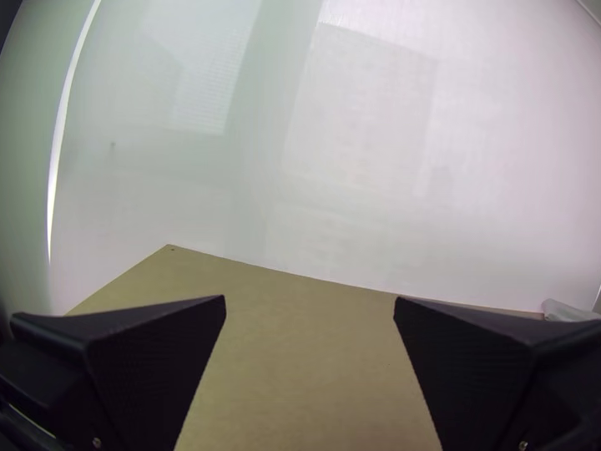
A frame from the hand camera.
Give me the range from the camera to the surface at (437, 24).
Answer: ~47.7 cm
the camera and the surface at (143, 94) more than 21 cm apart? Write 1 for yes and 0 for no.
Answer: 1
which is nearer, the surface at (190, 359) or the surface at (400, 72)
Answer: the surface at (190, 359)
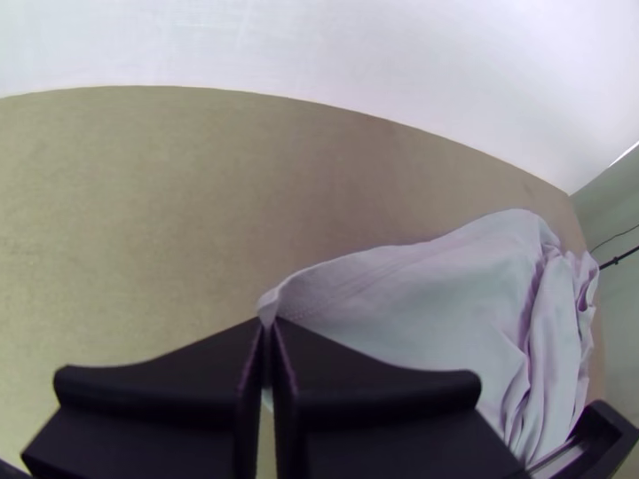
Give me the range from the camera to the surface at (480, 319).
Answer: ~24.0 cm
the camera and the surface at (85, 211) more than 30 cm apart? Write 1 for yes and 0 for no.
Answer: 0
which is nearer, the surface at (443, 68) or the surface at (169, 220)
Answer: the surface at (169, 220)
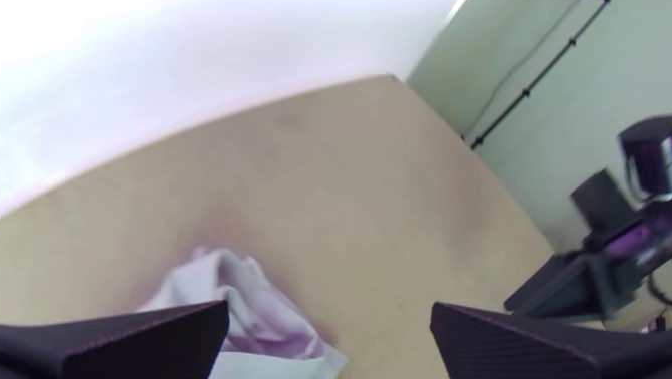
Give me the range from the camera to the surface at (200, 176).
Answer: ~34.4 cm
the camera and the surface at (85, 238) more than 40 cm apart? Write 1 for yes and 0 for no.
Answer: 0
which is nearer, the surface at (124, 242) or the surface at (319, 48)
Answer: the surface at (124, 242)
